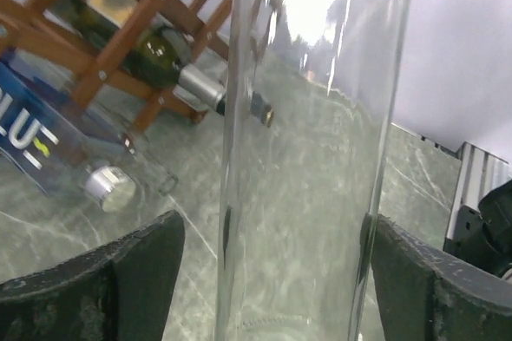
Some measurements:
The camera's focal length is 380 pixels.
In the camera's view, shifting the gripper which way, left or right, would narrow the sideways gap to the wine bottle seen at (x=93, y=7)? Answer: Left
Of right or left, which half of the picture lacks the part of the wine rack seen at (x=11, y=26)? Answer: Right
